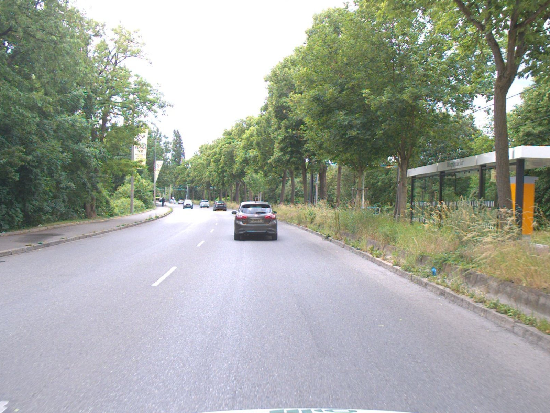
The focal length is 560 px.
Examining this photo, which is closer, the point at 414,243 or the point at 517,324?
the point at 517,324

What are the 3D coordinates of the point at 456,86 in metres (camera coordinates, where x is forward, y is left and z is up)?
(17.28, -5.69, 3.59)

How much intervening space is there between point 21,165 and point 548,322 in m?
19.7

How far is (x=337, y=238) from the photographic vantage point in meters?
21.5

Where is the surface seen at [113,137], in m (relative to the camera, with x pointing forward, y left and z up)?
(36.71, 10.63, 4.36)

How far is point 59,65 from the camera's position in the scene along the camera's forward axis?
18.7 m

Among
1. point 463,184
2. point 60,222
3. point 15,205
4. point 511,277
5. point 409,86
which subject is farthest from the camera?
point 463,184

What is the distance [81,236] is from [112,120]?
70.7ft

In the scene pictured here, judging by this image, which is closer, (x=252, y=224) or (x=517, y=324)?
(x=517, y=324)

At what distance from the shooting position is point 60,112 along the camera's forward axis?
24.6 meters

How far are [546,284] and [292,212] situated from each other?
32.9 metres

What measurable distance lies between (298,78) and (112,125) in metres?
24.5

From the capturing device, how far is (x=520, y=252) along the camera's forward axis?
304 inches

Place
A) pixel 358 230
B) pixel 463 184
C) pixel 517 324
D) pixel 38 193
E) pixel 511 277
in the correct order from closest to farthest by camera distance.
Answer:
pixel 517 324, pixel 511 277, pixel 358 230, pixel 38 193, pixel 463 184

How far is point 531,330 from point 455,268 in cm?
286

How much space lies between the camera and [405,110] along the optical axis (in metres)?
18.3

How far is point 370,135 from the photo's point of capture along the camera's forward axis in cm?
1799

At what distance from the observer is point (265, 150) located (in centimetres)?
4847

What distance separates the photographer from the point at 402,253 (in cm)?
1310

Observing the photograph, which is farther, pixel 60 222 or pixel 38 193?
pixel 60 222

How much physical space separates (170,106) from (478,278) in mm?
32148

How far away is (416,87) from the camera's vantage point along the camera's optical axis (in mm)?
17388

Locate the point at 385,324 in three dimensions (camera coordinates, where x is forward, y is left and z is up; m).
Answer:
(7.07, -1.41, -1.43)
